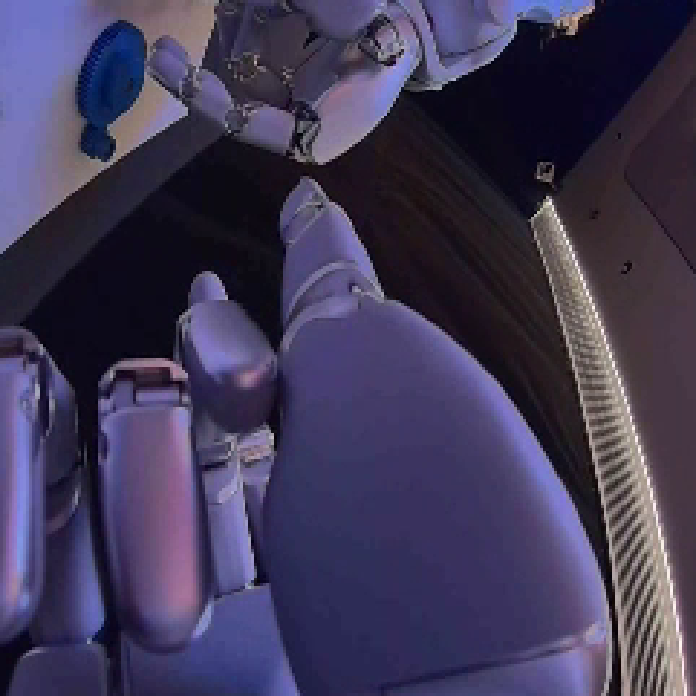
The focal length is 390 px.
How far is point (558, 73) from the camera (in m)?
2.158
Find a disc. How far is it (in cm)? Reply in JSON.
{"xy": [105, 79], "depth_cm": 20.5}
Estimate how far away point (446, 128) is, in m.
2.485
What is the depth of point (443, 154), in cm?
215.8
